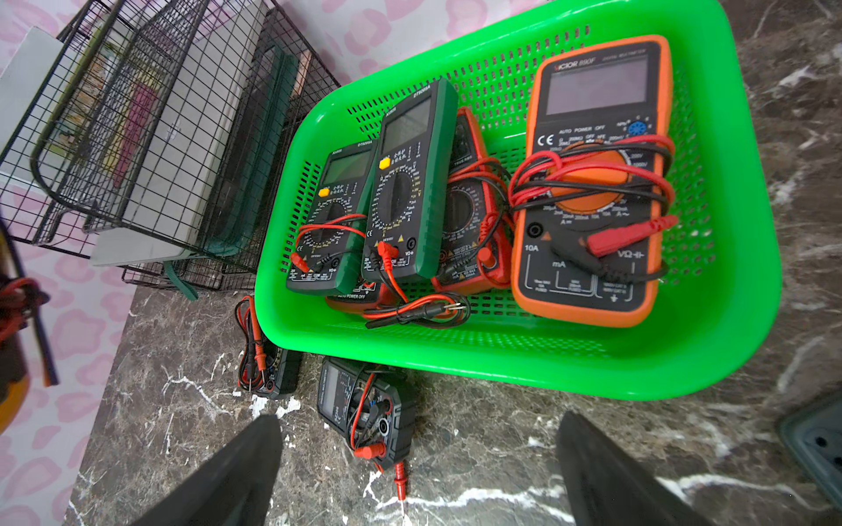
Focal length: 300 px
(1) Horizontal direction for moving the orange multimeter at [592, 194] to the dark green multimeter at [410, 163]? (left/right)
Solution: left
(2) In terms of distance from the camera, is the dark green multimeter at [410, 163] closer or farther than the orange multimeter at [592, 194]?
Solution: farther
(3) In the camera frame, which vertical direction should the end effector take to reach the orange multimeter at [592, 194]: down or up?
Solution: up
